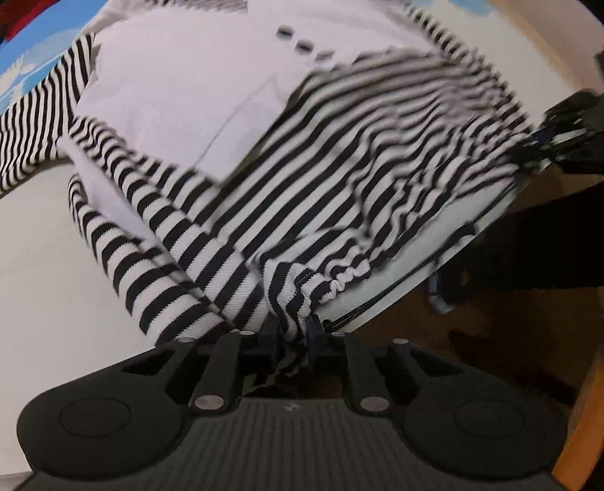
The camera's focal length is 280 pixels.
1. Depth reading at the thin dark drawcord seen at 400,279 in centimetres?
I'd say 19.7 cm.
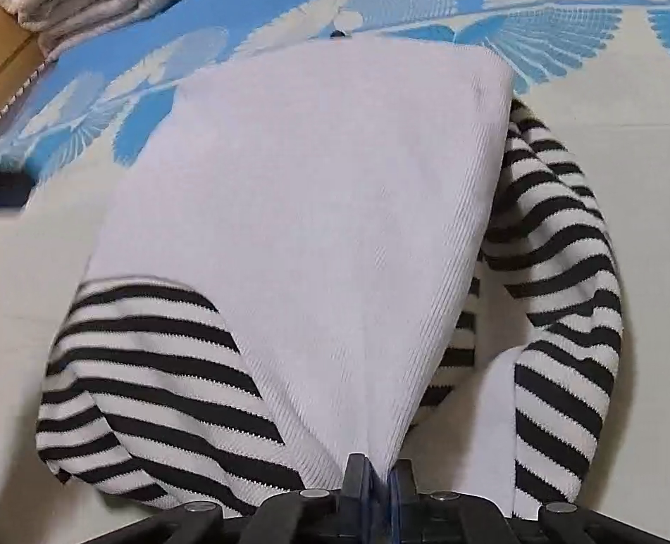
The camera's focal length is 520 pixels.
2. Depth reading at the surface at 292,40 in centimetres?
I'd say 51.9 cm.
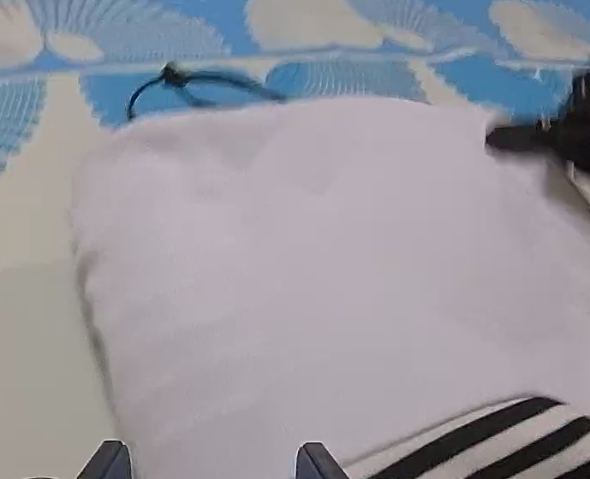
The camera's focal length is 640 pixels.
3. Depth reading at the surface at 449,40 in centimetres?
I'd say 59.6 cm.
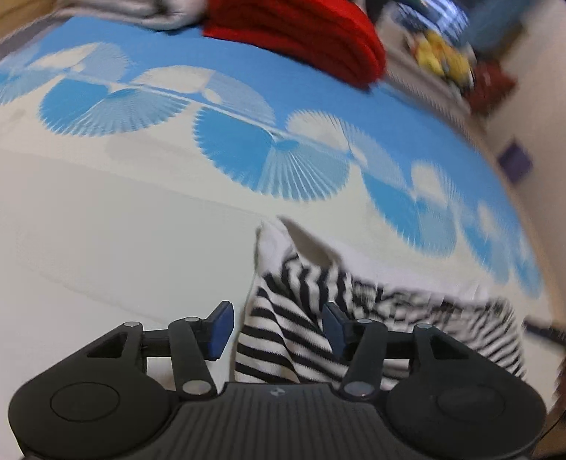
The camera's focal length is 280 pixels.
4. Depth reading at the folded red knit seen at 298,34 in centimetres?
I'd say 60.6 cm.
